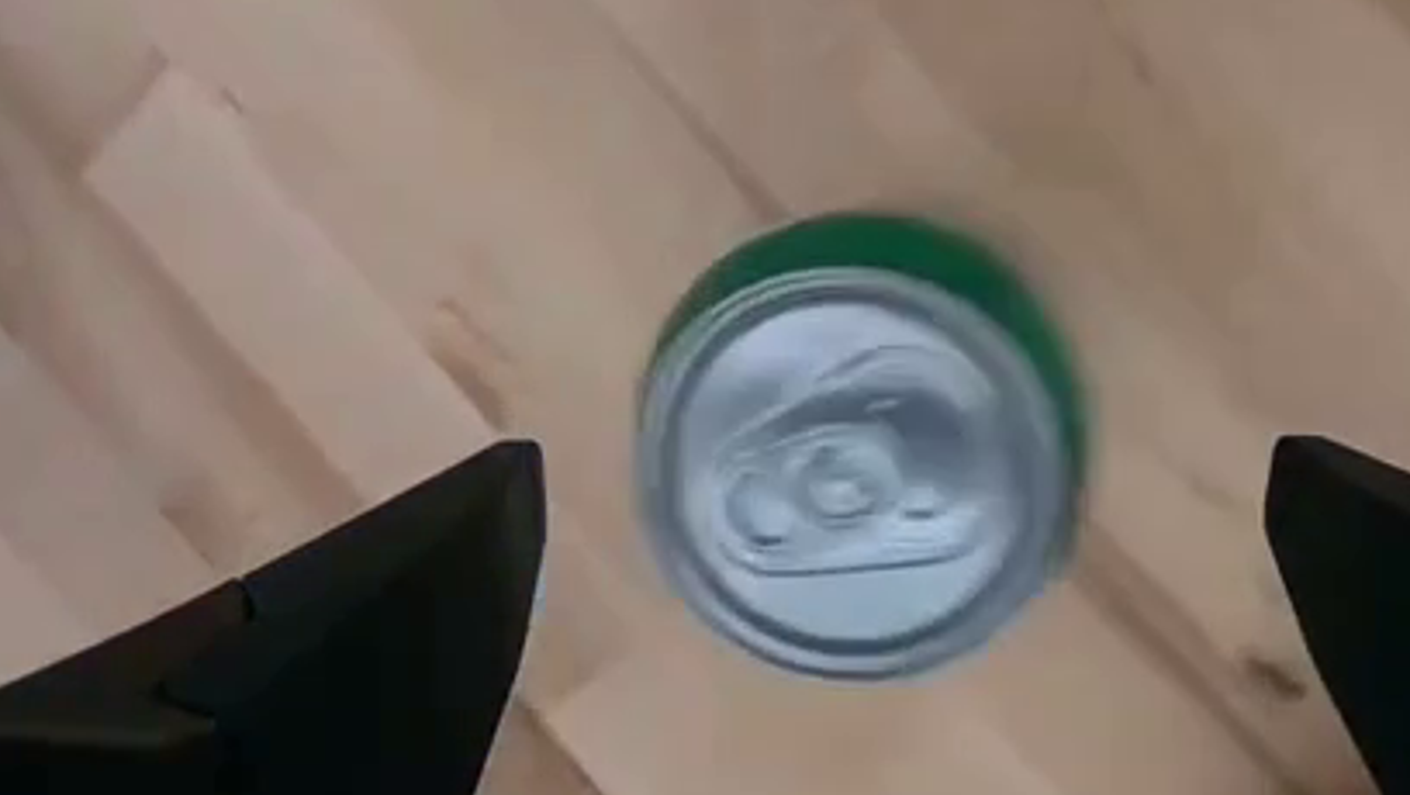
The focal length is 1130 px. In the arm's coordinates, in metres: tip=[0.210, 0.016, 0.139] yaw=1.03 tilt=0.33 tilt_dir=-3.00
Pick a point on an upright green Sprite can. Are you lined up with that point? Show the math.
Upright green Sprite can: pixel (858, 471)
Spot straight below the gripper: (972, 374)
Offset right in the image ≈ -0.016 m
Offset up in the image ≈ -0.016 m
Image right, in the arm's axes = (cos(yaw), sin(yaw)) = (cos(1.03), sin(1.03)) = (0.515, 0.857)
Image up, in the arm's axes = (-sin(yaw), cos(yaw)) = (-0.857, 0.515)
Move = offset right · image right + offset up · image up = -0.016 · (0.515, 0.857) + (-0.016) · (-0.857, 0.515) = (0.005, -0.022) m
Target = tip + move = (0.210, 0.016) + (0.005, -0.022) = (0.215, -0.006) m
Length of the move = √(0.005² + (-0.022)²) = 0.023 m
Lined up (within 0.02 m)? 0.023 ≥ 0.02, so no
